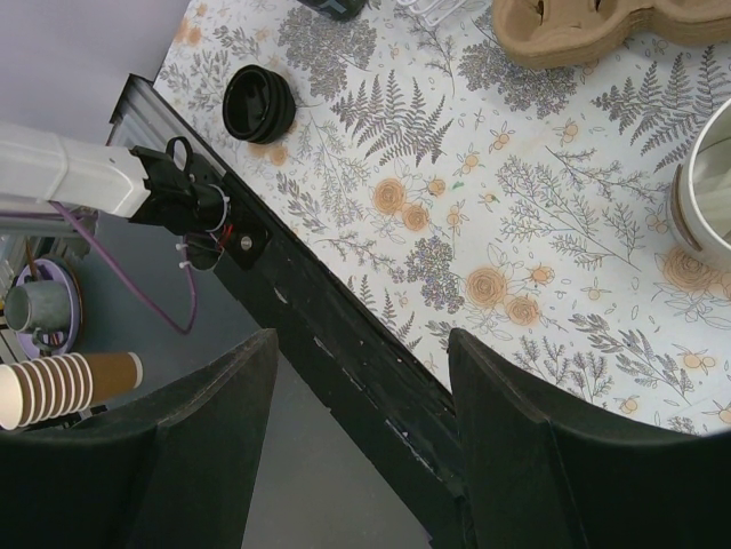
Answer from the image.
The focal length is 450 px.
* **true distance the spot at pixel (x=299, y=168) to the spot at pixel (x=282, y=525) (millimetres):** 470
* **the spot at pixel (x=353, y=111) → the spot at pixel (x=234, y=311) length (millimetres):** 316
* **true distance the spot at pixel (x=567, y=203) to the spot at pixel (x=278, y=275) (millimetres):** 356
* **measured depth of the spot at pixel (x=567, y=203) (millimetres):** 408
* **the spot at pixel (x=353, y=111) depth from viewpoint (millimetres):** 524
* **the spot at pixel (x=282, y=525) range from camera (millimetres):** 596
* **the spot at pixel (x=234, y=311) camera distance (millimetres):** 634
